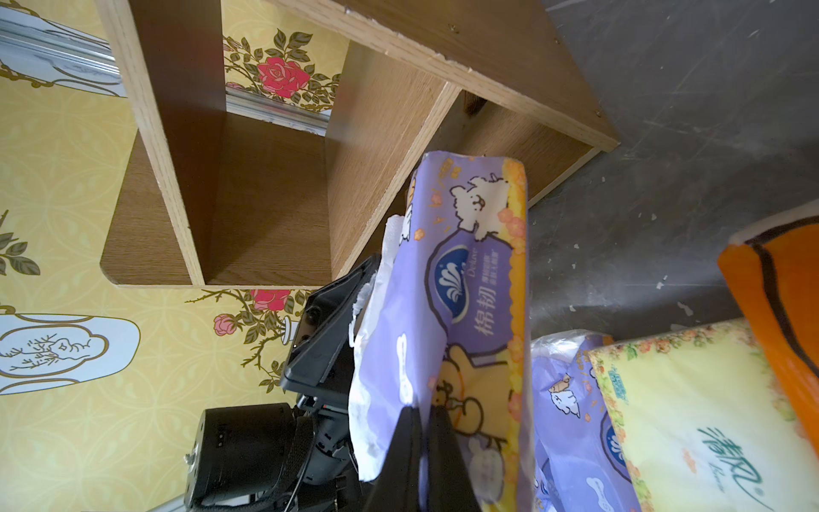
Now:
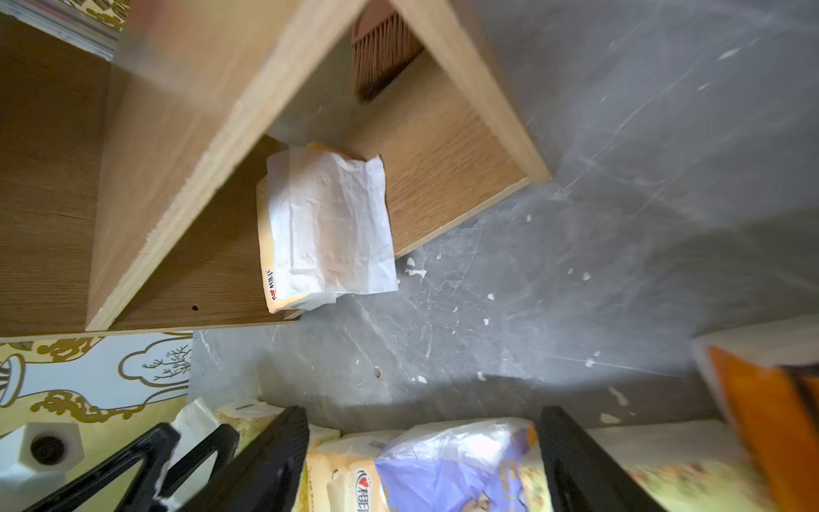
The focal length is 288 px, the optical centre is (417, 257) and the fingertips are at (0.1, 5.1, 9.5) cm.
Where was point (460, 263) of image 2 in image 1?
[550, 224]
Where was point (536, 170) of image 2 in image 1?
[600, 141]
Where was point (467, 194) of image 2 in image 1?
[549, 170]
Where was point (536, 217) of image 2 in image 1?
[609, 177]
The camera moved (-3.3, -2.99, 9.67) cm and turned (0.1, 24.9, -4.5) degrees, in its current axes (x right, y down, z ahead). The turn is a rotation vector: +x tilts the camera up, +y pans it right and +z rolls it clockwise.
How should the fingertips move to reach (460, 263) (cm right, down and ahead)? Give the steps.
Match in image 1: (550, 224)
Lens distortion: small
Corrected for the turn = (550, 224) rotated by (-0.1, -24.9, 4.5) degrees = (418, 232)
Disparity in x = 418 - 460 = -42 px
Pixels from centre = 418 - 417 = 1 px
Depth = (focal length * move right - pixels from centre * move ahead) / disparity = (288 * (-3.3) - 1 * 9.67) / (-42) = (-950.4 - 9.67) / (-42) = -960.07 / (-42) = 22.9 cm
Right of the camera = (x - centre x) * depth / focal length = (460 - 417) * 22.9 / 288 = 3.4 cm
Down from the camera = (y - centre y) * depth / focal length = (263 - 257) * 22.9 / 288 = 0.5 cm
Offset = (right, down, depth) - fingertips = (3.4, 0.5, 22.9) - (0.1, 5.1, 9.5) = (3.3, -4.6, 13.4) cm
Would the fingertips close on that exact spot? no
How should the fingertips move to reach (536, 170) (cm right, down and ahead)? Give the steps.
Match in image 1: (600, 141)
Lens distortion: small
Corrected for the turn = (600, 141) rotated by (-0.1, -24.9, 4.5) degrees = (462, 167)
Disparity in x = 462 - 536 = -74 px
Pixels from centre = 462 - 417 = 45 px
Depth = (focal length * move right - pixels from centre * move ahead) / disparity = (288 * (-3.3) - 45 * 9.67) / (-74) = (-950.4 - 435.15) / (-74) = -1385.55 / (-74) = 18.7 cm
Right of the camera ~ 7.6 cm
Down from the camera ~ -5.2 cm
Offset = (right, down, depth) - fingertips = (7.6, -5.2, 18.7) - (0.1, 5.1, 9.5) = (7.5, -10.3, 9.2) cm
Would the fingertips close on that exact spot? no
